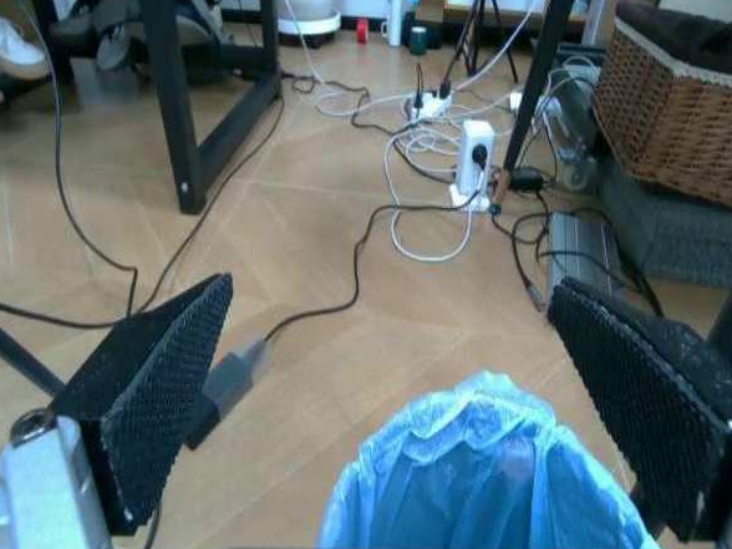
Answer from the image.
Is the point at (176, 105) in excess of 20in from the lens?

yes

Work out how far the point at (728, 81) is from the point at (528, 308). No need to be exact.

around 48cm

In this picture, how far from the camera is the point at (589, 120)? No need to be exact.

around 112cm

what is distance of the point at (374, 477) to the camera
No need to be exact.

around 31cm

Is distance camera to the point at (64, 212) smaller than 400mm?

no

